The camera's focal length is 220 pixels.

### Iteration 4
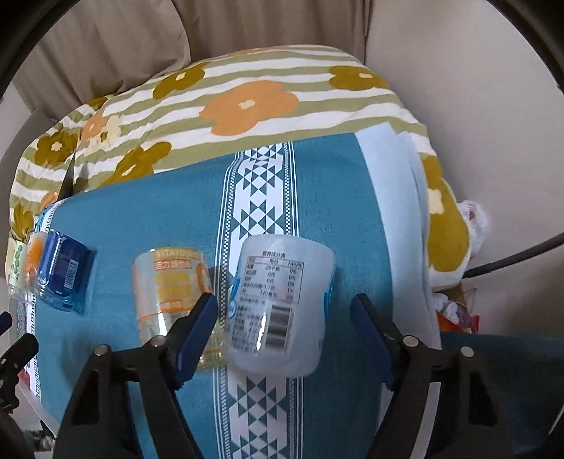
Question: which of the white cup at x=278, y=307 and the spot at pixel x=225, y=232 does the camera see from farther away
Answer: Measured from the camera, the farther of the white cup at x=278, y=307 and the spot at pixel x=225, y=232 is the spot at pixel x=225, y=232.

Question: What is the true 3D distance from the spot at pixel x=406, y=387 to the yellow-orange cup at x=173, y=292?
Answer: The Euclidean distance from the spot at pixel x=406, y=387 to the yellow-orange cup at x=173, y=292 measures 12.1 cm.

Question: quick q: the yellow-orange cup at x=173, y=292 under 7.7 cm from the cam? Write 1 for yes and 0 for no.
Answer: 0


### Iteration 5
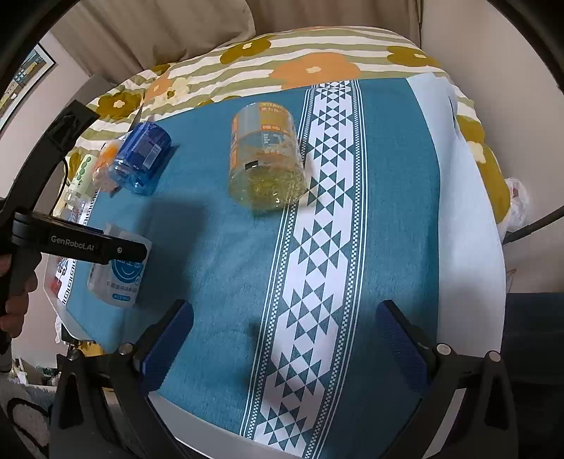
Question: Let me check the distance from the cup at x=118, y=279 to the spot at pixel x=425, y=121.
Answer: The direct distance between the cup at x=118, y=279 and the spot at pixel x=425, y=121 works out to 35.5 cm.

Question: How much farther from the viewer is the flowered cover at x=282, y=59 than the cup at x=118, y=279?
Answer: How much farther the flowered cover at x=282, y=59 is than the cup at x=118, y=279 from the camera: 42.5 cm.

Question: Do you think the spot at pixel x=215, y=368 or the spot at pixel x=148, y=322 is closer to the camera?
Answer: Comparing the spot at pixel x=215, y=368 with the spot at pixel x=148, y=322, the nearer to the camera is the spot at pixel x=215, y=368.

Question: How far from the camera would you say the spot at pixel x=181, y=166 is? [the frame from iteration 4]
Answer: The camera sees the spot at pixel x=181, y=166 at a depth of 46.8 cm.

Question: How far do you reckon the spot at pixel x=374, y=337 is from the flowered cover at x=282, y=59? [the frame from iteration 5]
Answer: A straight line from the spot at pixel x=374, y=337 to the flowered cover at x=282, y=59 would be 85.9 cm long.


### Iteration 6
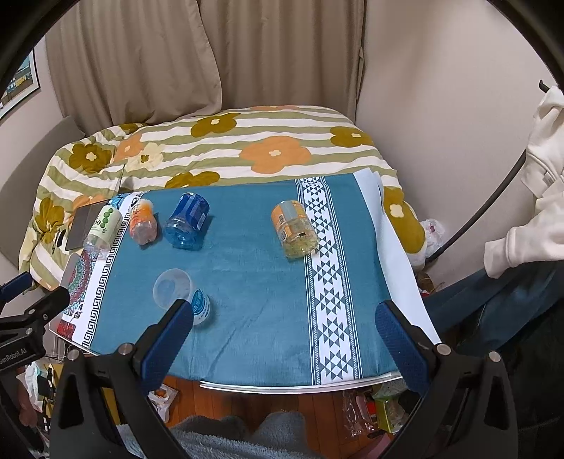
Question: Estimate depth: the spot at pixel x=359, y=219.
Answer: Along the camera's viewing axis, the spot at pixel x=359, y=219 is 40.4 cm out.

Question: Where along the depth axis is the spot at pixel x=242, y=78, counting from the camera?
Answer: The depth of the spot at pixel x=242, y=78 is 108.3 cm.

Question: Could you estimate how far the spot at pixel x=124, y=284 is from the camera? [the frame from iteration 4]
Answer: Relative to the camera, the spot at pixel x=124, y=284 sits at a depth of 17.3 cm.

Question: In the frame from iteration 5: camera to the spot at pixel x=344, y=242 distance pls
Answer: The range from the camera to the spot at pixel x=344, y=242 is 16.0 cm.

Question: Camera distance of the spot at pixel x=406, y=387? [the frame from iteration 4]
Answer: In camera coordinates, the spot at pixel x=406, y=387 has a depth of 4.6 cm.

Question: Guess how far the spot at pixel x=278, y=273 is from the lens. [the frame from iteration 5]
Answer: The estimated depth of the spot at pixel x=278, y=273 from the camera is 16.6 cm.

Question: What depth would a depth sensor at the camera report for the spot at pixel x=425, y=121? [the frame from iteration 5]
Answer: Relative to the camera, the spot at pixel x=425, y=121 sits at a depth of 17.1 cm.

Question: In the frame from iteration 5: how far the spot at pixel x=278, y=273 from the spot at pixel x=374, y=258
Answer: The segment joining the spot at pixel x=278, y=273 and the spot at pixel x=374, y=258 has a length of 7.4 cm.

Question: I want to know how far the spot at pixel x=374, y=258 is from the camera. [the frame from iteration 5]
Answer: The depth of the spot at pixel x=374, y=258 is 14.9 cm.

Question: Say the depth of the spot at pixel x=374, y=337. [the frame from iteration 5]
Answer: The spot at pixel x=374, y=337 is at a depth of 13.1 cm.

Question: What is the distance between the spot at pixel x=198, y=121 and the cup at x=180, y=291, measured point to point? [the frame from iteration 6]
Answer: From the spot at pixel x=198, y=121 to the cup at x=180, y=291 it is 111.0 cm.

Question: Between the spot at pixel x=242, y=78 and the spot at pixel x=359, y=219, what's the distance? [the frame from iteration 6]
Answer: From the spot at pixel x=242, y=78 to the spot at pixel x=359, y=219 it is 126.9 cm.

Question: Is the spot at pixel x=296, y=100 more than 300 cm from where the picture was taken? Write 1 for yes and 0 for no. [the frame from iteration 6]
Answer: 0

